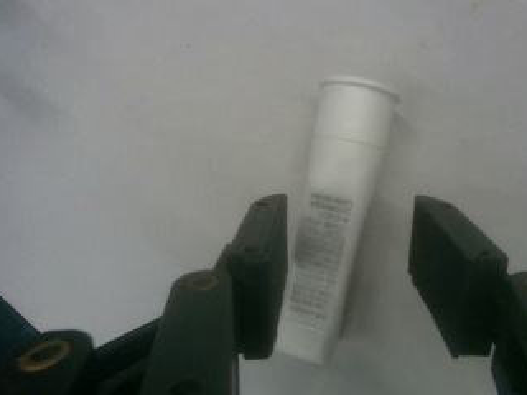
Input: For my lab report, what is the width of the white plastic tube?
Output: about 1.9 centimeters
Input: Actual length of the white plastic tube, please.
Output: about 8.8 centimeters
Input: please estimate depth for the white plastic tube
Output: about 10.6 centimeters
